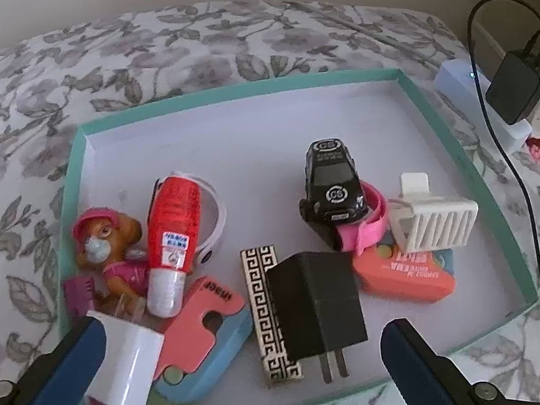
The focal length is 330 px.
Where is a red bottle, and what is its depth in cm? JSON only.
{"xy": [173, 231], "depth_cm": 16.8}
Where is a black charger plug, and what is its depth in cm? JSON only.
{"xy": [316, 311], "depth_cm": 14.7}
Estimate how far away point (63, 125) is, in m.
0.29
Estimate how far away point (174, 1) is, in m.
0.43
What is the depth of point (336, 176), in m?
0.17
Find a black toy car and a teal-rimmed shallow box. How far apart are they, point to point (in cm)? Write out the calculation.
Black toy car: at (332, 182), depth ≈ 17.3 cm
Teal-rimmed shallow box: at (235, 91), depth ≈ 25.1 cm
Difference in the image plane ≈ 9.8 cm
Depth difference = 25.1 - 17.3 = 7.8 cm
Distance = √(difference in the image plane² + depth difference²) = √(9.8² + 7.8²) = 12.5 cm
